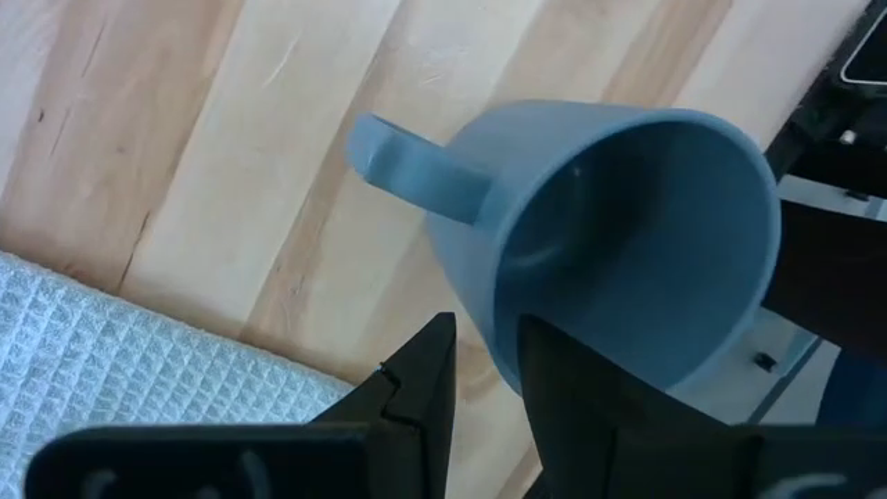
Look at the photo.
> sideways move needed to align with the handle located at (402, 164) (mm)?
Left: 20 mm.
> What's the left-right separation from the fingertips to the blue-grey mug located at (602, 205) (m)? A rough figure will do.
Right: 0.05 m.
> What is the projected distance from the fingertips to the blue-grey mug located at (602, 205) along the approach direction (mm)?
68 mm.
